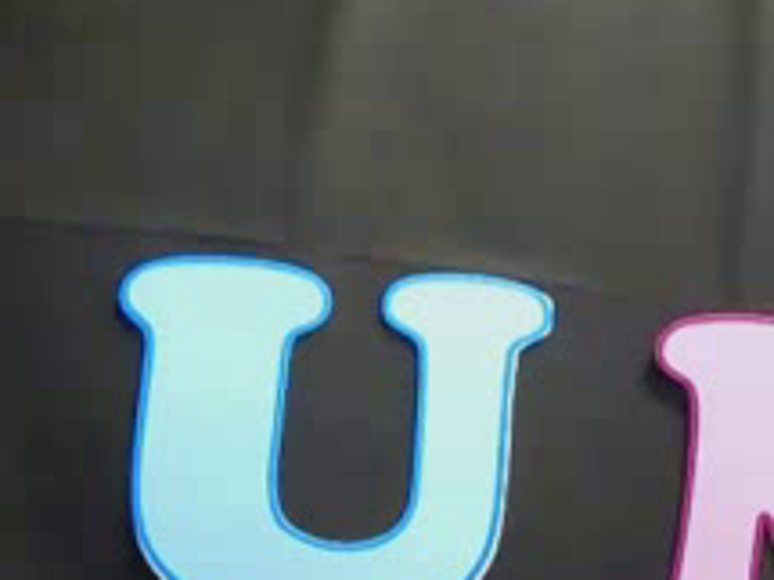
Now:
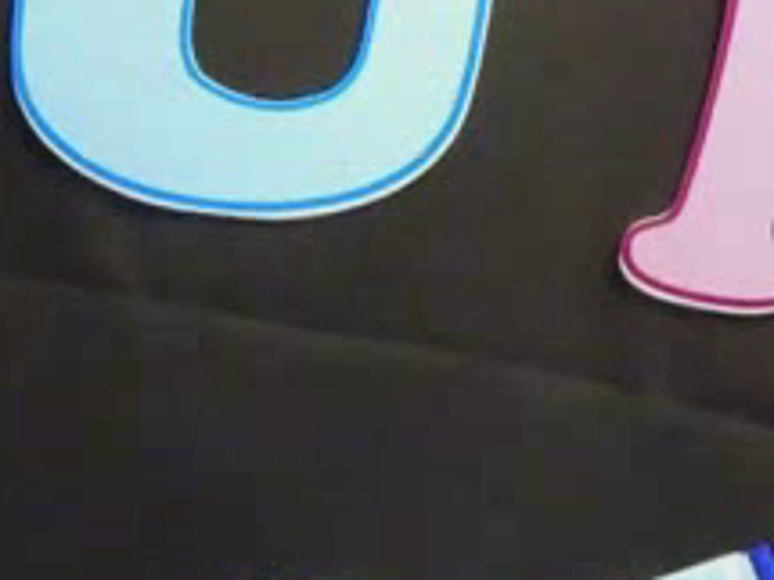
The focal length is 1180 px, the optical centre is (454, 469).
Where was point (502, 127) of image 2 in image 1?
[526, 550]
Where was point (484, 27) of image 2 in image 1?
[505, 471]
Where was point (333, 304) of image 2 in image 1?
out of view
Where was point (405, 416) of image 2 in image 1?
out of view
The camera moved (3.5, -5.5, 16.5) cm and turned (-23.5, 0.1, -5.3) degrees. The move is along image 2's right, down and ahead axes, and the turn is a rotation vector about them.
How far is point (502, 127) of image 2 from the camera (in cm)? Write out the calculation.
In image 1: (526, 550)
Lens distortion: too large to triangulate
Depth ≈ 66.7 cm
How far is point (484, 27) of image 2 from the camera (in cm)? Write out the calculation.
In image 1: (505, 471)
Lens distortion: too large to triangulate
Depth ≈ 64.4 cm
